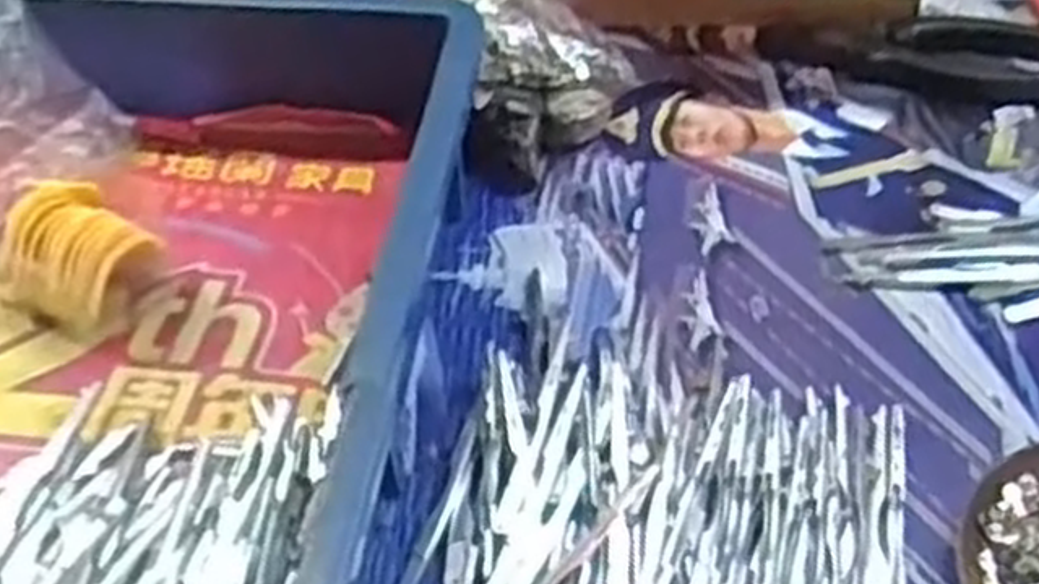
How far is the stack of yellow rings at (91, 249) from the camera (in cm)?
50.4
